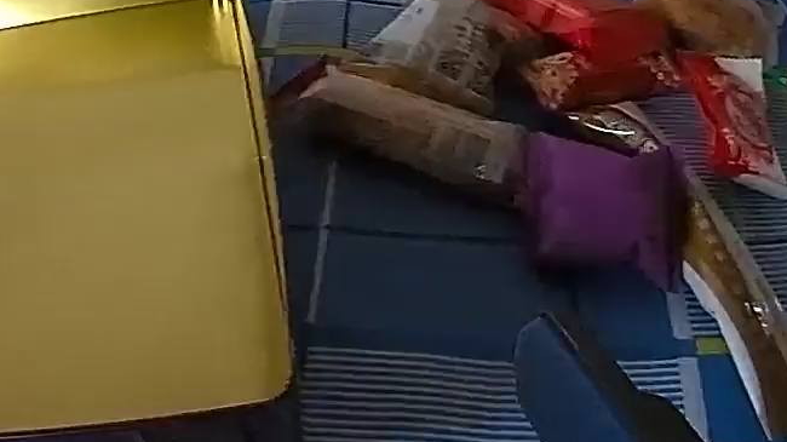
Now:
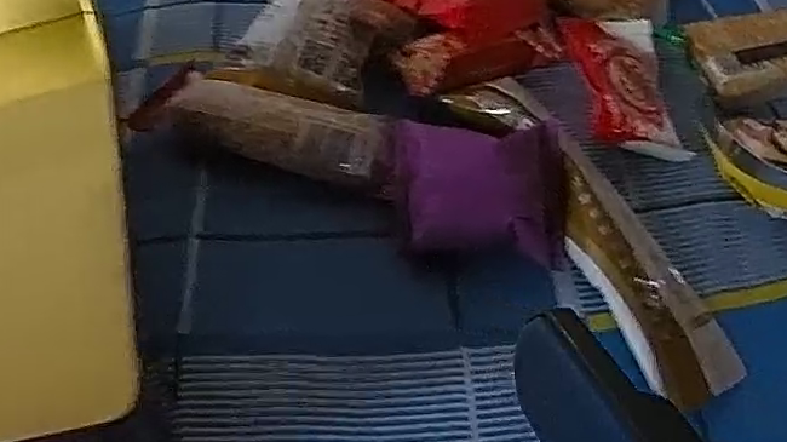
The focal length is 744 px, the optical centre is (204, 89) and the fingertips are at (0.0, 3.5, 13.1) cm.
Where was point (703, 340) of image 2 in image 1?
out of view
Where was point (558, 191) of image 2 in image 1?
[679, 216]
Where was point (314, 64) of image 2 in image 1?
[450, 69]
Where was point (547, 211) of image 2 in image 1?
[668, 234]
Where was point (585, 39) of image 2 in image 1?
[703, 72]
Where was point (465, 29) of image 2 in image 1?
[591, 50]
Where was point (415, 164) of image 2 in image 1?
[548, 176]
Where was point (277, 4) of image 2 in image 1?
[415, 6]
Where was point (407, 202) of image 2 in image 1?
[537, 213]
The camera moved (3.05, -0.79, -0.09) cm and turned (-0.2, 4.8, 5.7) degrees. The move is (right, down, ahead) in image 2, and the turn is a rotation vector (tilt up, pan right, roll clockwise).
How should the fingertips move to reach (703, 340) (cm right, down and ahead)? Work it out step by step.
Same point in image 1: out of view, so can't triangulate
Depth by eye ≈ 19.7 cm
Right of the camera ≈ 16.6 cm
Down from the camera ≈ 8.4 cm
Offset = (right, down, depth) − fingertips = (16.6, 8.4, 19.7) − (0.0, 3.5, 13.1) = (16.6, 4.9, 6.6) cm
Between the fingers? no
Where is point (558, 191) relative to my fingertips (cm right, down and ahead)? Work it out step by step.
Same point in image 1: (679, 216)
Lens distortion: too large to triangulate
Depth by eye ≈ 24.3 cm
Right of the camera ≈ 12.7 cm
Down from the camera ≈ 3.7 cm
Offset = (right, down, depth) − fingertips = (12.7, 3.7, 24.3) − (0.0, 3.5, 13.1) = (12.7, 0.2, 11.2) cm
Between the fingers? no
